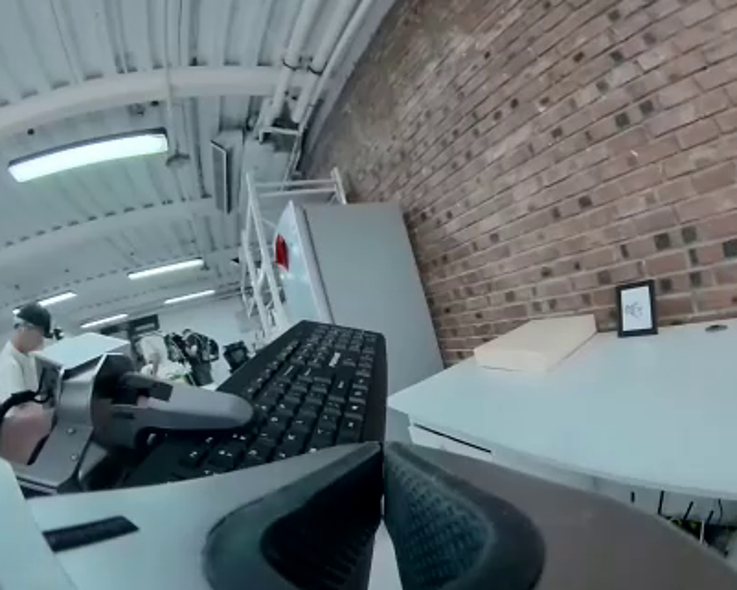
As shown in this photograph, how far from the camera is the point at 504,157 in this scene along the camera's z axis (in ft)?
2.967

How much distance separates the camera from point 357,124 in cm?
164.1

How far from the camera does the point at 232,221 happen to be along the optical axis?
3594mm

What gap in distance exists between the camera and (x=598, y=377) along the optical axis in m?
0.471

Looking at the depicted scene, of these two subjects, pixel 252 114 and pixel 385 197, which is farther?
pixel 252 114

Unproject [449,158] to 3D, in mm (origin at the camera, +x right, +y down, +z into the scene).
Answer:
(348, -598, 1121)

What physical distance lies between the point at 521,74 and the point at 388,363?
1246 mm

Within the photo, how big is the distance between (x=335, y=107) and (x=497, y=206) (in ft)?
4.999

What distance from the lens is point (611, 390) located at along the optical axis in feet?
1.325

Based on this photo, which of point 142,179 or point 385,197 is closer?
point 385,197

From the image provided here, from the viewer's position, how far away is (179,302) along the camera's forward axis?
171.79 inches

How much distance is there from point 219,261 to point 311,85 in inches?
130.55

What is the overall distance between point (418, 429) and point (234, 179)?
2.711 metres

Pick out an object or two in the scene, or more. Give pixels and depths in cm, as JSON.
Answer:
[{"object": "keyboard", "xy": [298, 392], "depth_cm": 26.0}]

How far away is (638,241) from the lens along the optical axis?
58.6cm

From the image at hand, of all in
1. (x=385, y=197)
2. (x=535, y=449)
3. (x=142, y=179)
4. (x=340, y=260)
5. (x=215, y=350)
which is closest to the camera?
(x=535, y=449)

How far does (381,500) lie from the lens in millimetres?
97

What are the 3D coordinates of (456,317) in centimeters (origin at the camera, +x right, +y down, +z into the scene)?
(42.3, 10.5, 129.0)
